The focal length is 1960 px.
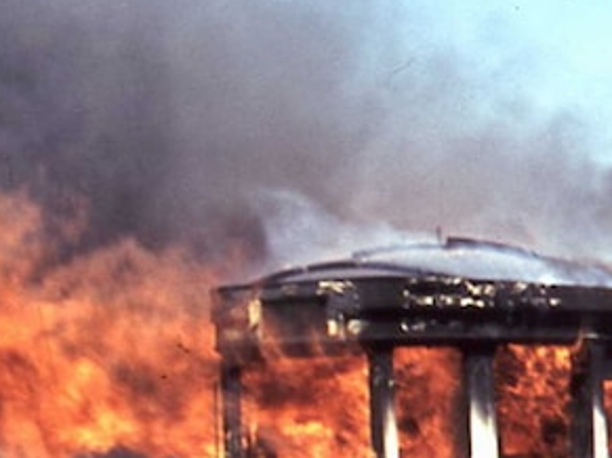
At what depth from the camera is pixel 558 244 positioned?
1732 cm

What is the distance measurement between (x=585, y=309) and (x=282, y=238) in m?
4.63

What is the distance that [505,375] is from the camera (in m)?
14.4

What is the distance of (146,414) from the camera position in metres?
14.8

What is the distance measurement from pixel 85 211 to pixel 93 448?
2815mm

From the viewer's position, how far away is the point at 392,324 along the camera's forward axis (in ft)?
44.5

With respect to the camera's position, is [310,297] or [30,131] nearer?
[310,297]

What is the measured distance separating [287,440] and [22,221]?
3.46m

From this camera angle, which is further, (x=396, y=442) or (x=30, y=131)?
(x=30, y=131)

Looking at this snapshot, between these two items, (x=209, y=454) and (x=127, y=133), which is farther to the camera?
(x=127, y=133)

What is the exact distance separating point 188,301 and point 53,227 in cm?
182

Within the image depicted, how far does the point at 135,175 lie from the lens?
1776 cm

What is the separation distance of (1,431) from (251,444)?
224 cm

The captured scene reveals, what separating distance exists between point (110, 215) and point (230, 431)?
3.73 metres

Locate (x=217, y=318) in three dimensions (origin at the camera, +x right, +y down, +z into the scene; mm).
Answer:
(-635, 649, 14334)

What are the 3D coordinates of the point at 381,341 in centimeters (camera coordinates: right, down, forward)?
(52, 78, 1357)

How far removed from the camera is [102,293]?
15420mm

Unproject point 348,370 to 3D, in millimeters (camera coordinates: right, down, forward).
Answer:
(294, 998, 13808)

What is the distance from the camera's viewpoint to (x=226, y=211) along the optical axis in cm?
1802

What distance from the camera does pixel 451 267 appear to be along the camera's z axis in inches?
551

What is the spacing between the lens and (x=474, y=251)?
14.8 meters
